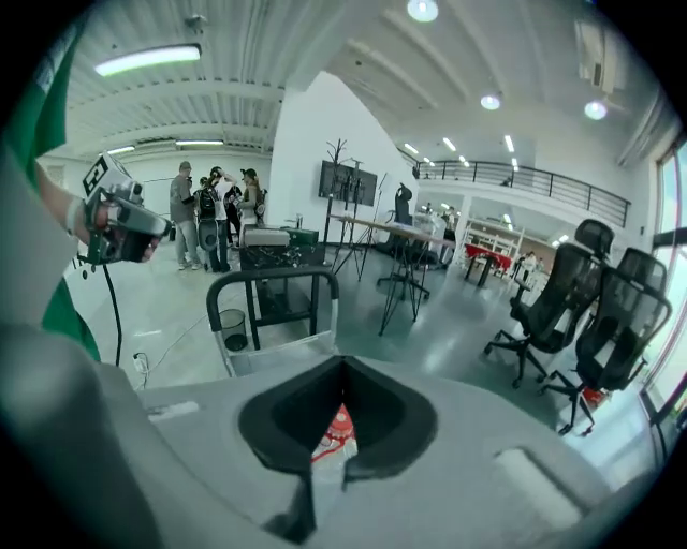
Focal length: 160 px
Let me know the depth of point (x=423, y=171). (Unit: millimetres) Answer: 5523mm.
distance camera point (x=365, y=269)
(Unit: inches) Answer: About 97.7in from the camera.
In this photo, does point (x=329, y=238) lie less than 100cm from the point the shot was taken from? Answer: No.
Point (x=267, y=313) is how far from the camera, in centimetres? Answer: That's 107.2cm.
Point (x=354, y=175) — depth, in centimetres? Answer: Roughly 275.8cm from the viewpoint.
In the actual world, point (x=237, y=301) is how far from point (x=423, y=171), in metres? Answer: Best guess: 7.505m.
